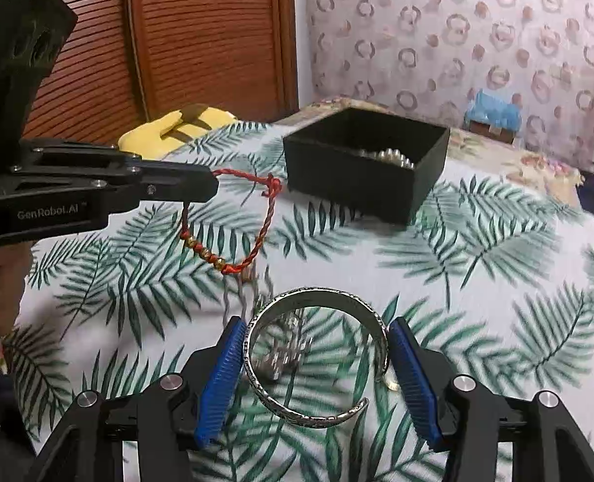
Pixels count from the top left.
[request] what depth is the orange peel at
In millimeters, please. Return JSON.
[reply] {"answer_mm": null}
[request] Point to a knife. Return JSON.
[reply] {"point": null}
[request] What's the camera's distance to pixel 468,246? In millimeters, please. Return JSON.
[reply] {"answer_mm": 218}
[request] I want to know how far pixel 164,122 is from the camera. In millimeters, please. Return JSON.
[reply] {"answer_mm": 663}
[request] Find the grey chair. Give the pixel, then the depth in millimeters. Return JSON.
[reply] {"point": null, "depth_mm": null}
